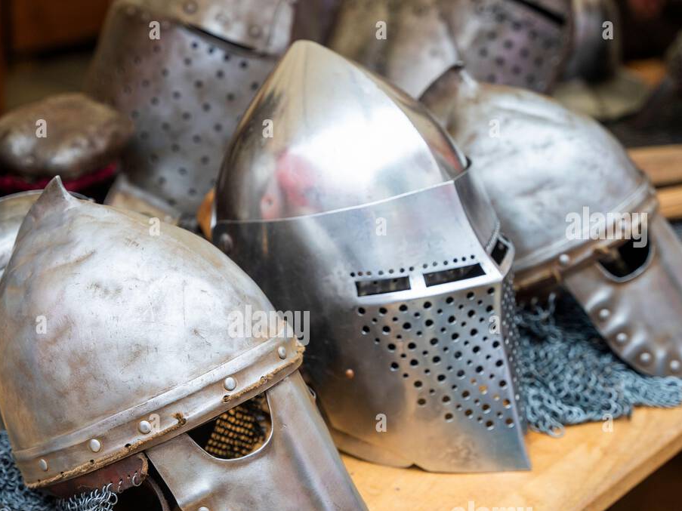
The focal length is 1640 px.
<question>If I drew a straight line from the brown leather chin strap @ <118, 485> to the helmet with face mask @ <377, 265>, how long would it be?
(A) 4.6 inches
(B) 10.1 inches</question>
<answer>B</answer>
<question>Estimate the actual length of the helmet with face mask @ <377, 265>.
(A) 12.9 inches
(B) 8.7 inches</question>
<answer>A</answer>
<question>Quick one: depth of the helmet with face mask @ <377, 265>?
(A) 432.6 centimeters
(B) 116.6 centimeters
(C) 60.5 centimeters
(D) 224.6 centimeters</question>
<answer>B</answer>
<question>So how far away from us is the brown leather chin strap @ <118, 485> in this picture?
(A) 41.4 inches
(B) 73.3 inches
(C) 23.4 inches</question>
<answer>A</answer>
